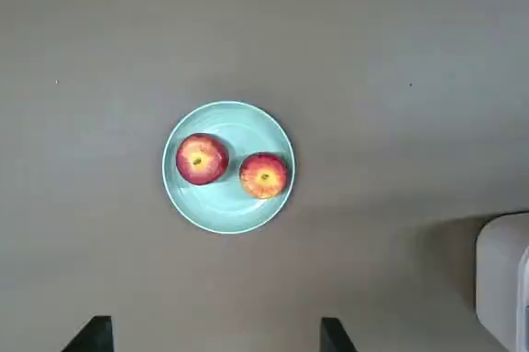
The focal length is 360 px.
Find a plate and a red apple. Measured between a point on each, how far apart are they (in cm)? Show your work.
Plate: at (218, 207), depth: about 56.4 cm
Red apple: at (202, 157), depth: about 48.9 cm
Offset in the image plane: about 7.2 cm
Depth offset = 56.4 - 48.9 = 7.5 cm
Distance = sqrt(offset in the image plane^2 + depth offset^2) = sqrt(7.2^2 + 7.5^2) = 10.4 cm
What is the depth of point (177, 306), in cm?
60.8
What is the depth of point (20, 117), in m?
0.561
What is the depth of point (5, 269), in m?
0.611
